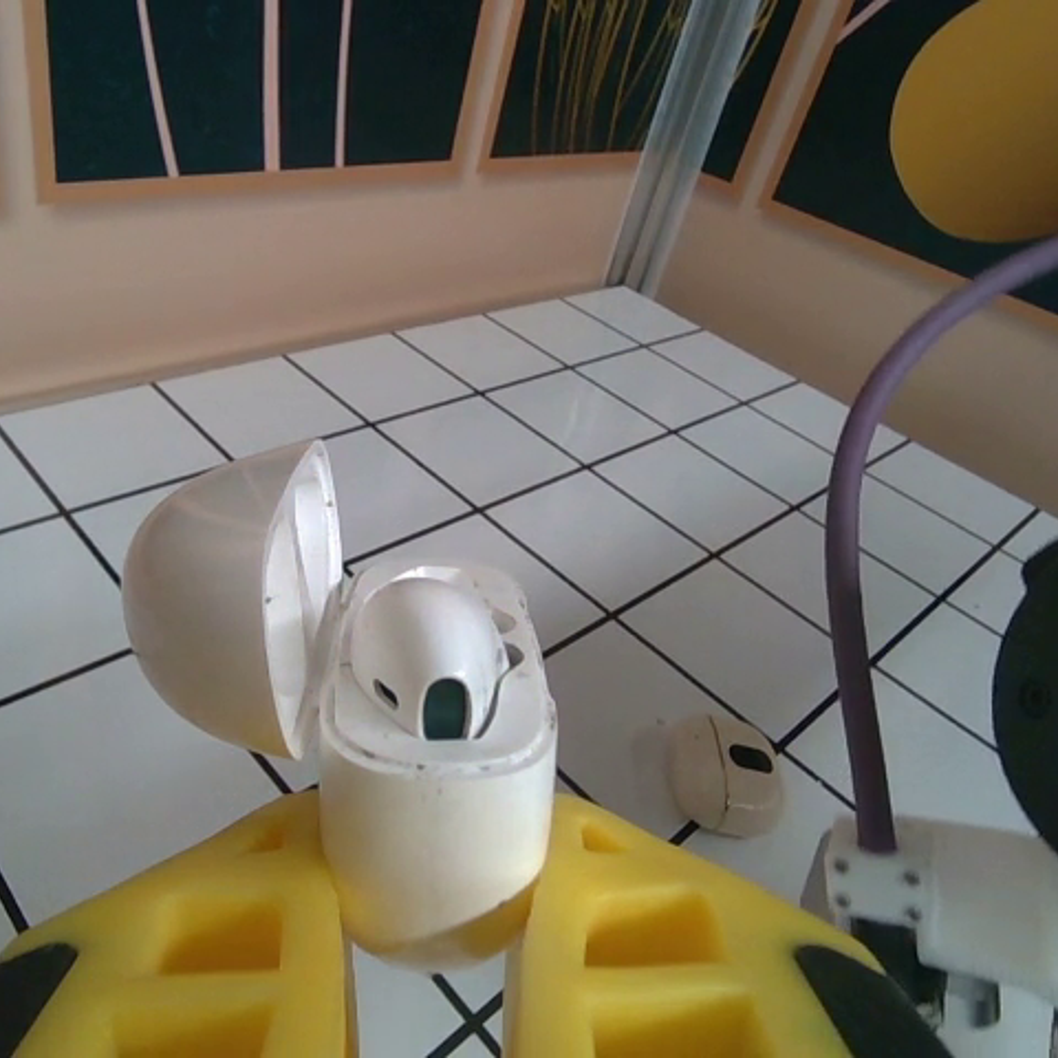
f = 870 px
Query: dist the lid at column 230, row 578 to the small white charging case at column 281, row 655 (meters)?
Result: 0.007 m
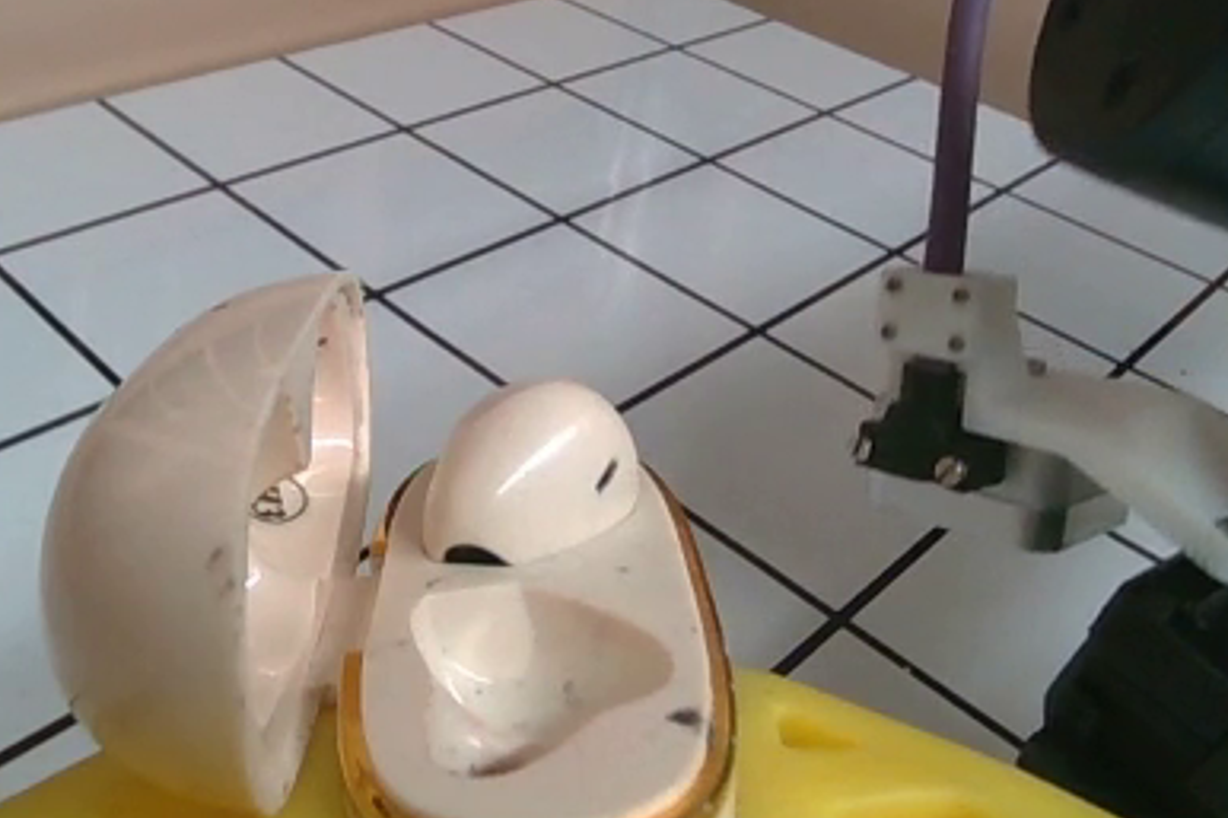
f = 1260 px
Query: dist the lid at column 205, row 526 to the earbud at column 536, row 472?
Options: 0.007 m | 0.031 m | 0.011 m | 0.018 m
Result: 0.031 m
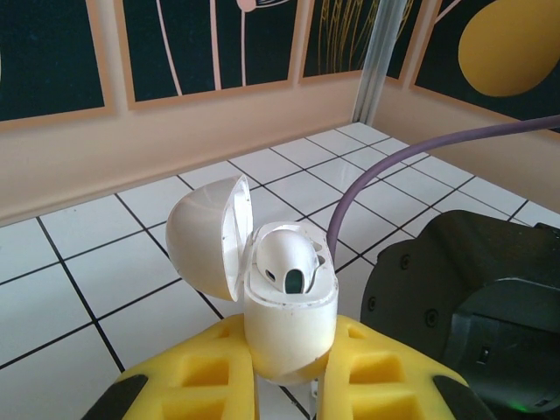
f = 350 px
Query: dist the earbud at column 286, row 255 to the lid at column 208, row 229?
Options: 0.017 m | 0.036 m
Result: 0.017 m
